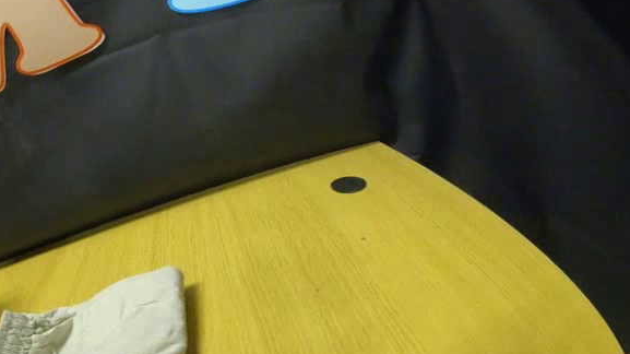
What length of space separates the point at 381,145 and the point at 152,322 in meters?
0.562

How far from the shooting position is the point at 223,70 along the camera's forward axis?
54.6 cm

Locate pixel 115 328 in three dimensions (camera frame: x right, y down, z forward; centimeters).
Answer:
(-19.0, 16.7, 26.9)

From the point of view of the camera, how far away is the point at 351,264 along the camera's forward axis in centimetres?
37.8

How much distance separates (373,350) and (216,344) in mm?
151

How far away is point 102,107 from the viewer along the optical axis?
18.91 inches

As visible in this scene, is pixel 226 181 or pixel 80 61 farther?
pixel 226 181

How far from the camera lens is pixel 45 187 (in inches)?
18.77

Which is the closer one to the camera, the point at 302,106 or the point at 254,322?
the point at 254,322

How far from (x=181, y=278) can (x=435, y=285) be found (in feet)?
0.901

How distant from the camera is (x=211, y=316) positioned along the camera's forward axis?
325mm

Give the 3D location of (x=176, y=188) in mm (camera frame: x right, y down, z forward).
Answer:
(-244, 19, 587)

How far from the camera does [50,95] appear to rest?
43.4 centimetres

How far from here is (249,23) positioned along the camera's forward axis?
54.2cm

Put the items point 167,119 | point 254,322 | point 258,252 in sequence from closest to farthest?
point 254,322 < point 258,252 < point 167,119

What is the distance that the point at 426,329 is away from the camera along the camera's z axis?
0.923 feet

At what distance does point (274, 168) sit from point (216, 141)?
0.127 metres

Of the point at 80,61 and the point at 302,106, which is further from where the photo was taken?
the point at 302,106

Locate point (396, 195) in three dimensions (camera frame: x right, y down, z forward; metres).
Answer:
(0.122, 0.023, 0.511)

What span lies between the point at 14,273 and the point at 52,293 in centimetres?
17.8

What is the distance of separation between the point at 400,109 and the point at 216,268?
1.760 feet

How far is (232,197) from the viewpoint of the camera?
580 mm

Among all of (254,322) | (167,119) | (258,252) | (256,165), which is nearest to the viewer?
(254,322)
